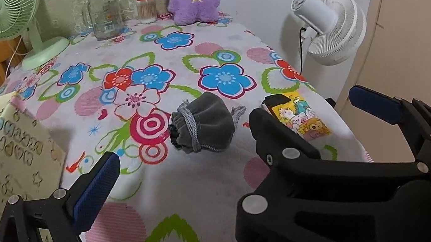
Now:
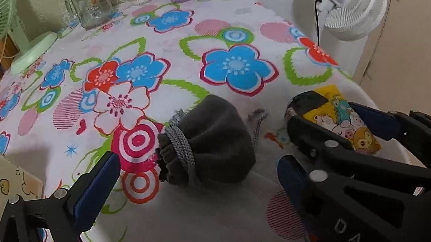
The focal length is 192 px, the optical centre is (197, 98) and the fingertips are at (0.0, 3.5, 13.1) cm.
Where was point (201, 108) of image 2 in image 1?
[201, 99]
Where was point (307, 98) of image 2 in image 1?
[276, 98]
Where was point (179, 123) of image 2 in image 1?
[187, 107]
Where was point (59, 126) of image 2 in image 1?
[81, 113]
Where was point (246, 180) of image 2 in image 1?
[228, 150]
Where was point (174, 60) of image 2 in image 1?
[178, 72]
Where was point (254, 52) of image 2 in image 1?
[240, 69]
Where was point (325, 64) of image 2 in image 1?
[295, 80]
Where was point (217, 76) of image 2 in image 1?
[211, 85]
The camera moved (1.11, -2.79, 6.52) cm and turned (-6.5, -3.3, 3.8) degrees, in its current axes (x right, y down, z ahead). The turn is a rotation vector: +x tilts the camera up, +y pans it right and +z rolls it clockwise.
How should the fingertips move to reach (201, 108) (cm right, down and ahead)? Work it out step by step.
Same point in image 1: (201, 99)
Lens distortion: small
With the camera's turn undone = (201, 99) rotated by (6.5, 3.3, -3.8) degrees = (211, 76)
Disparity in y = 76 - 108 = -32 px
Pixels from centre = 76 - 98 = -22 px
Depth = (focal length * move down - pixels from centre * move ahead) / disparity = (192 * (-2.79) - (-22) * 6.52) / (-32) = (-535.68 - (-143.44)) / (-32) = -392.24 / (-32) = 12.3 cm
Right of the camera = (x - centre x) * depth / focal length = (201 - 197) * 12.3 / 192 = 0.3 cm
Down from the camera = (y - centre y) * depth / focal length = (108 - 98) * 12.3 / 192 = 0.6 cm
Offset = (right, down, depth) - fingertips = (0.3, 0.6, 12.3) - (0.0, 3.5, 13.1) = (0.3, -2.9, -0.8) cm
Between the fingers? no
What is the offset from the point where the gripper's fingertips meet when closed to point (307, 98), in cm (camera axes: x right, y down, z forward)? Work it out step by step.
Same point in image 1: (276, 98)
Lens distortion: large, but it mostly cancels out here
With the camera's turn undone = (276, 98) rotated by (6.5, 3.3, -3.8) degrees = (289, 70)
Disparity in y = 70 - 98 = -28 px
Pixels from centre = 70 - 98 = -28 px
Depth = (focal length * move down - pixels from centre * move ahead) / disparity = (192 * (-2.79) - (-28) * 6.52) / (-28) = (-535.68 - (-182.56)) / (-28) = -353.12 / (-28) = 12.6 cm
Right of the camera: about 8.2 cm
Down from the camera: about -0.1 cm
Offset = (right, down, depth) - fingertips = (8.2, -0.1, 12.6) - (0.0, 3.5, 13.1) = (8.2, -3.6, -0.5) cm
Between the fingers? no
